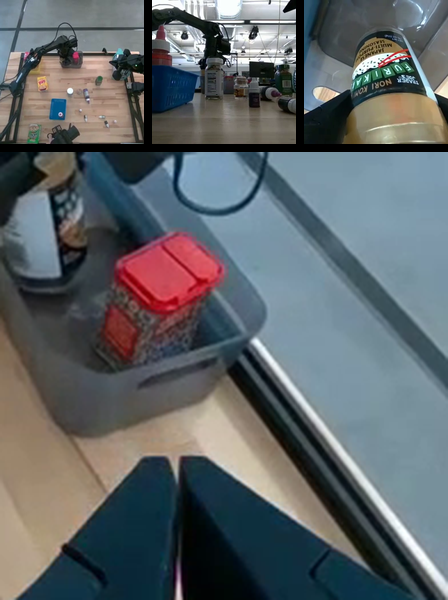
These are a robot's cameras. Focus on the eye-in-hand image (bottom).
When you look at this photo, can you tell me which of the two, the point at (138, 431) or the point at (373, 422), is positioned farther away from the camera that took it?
The point at (373, 422) is the farther one.
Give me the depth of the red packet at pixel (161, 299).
I'd estimate 45.1cm.
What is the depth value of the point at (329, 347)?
About 184.8cm from the camera.
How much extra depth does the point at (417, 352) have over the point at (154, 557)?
My estimate is 185.6cm.
